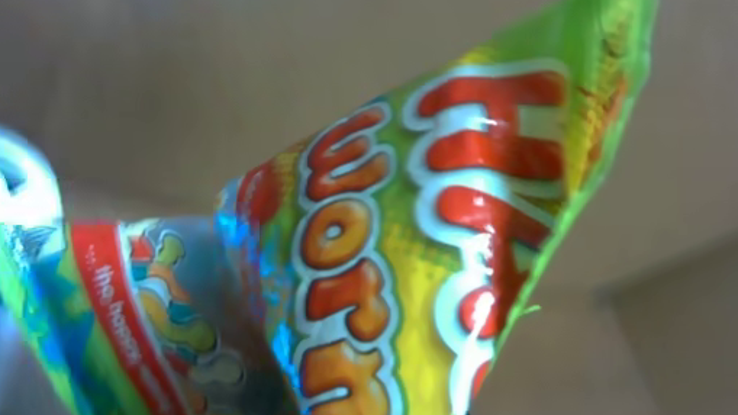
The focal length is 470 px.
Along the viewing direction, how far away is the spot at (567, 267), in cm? 54.2 centimetres
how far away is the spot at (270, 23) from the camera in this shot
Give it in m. 0.203 metres
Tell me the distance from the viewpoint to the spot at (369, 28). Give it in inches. 8.4 inches
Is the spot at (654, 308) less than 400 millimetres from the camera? No
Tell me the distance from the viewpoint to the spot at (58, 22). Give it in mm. 186 millimetres
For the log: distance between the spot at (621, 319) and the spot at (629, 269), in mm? 92 millimetres
